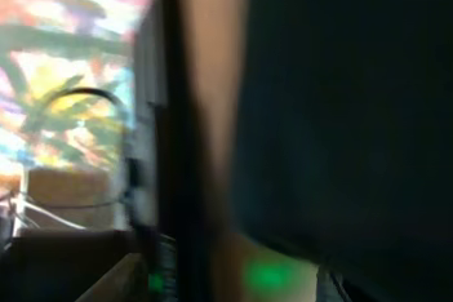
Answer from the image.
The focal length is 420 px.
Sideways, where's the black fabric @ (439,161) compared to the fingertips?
right: 52 mm
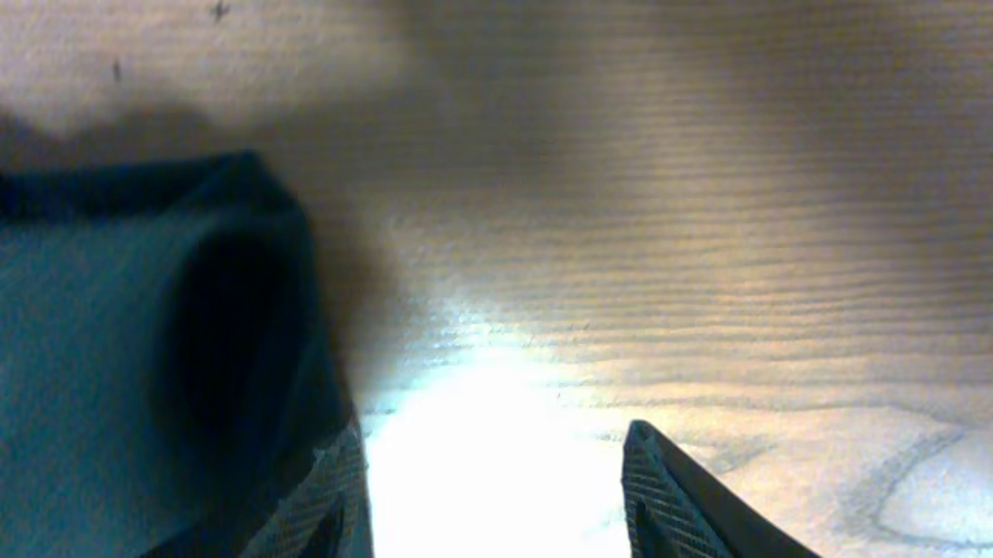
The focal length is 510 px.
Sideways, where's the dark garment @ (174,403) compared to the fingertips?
left: 109 mm
